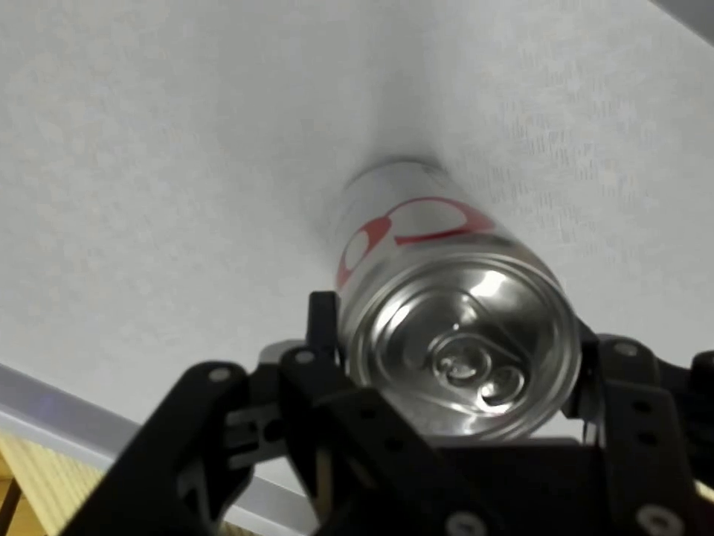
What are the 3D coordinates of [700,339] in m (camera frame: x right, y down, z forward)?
(0.154, 0.032, 0.253)

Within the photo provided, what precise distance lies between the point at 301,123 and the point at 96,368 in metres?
0.148

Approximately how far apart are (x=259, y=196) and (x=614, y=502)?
173 mm

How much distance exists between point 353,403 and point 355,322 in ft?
0.125

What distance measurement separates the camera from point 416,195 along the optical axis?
17.4 centimetres

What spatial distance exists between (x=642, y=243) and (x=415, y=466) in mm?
193

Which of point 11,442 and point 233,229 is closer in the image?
point 233,229

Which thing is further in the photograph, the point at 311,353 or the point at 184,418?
the point at 311,353

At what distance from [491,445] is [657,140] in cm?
17.3

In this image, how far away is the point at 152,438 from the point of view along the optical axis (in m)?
0.095

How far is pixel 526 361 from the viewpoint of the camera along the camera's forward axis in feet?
0.444

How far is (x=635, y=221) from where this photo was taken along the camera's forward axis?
229mm

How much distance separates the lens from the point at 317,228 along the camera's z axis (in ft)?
0.738

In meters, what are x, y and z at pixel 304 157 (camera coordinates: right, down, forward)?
(-0.021, -0.044, 0.213)

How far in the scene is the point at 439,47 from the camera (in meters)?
0.199

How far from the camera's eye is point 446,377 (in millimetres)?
137

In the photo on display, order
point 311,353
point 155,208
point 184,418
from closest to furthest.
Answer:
1. point 184,418
2. point 311,353
3. point 155,208

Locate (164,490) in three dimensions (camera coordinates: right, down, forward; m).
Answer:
(-0.030, 0.034, 0.083)

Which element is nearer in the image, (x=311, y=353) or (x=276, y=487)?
(x=311, y=353)

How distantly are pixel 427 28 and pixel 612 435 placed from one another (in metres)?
0.157

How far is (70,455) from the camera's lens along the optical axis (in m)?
0.248

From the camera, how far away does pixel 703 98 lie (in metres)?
0.211

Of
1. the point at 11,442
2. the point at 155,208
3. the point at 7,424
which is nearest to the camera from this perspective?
the point at 155,208
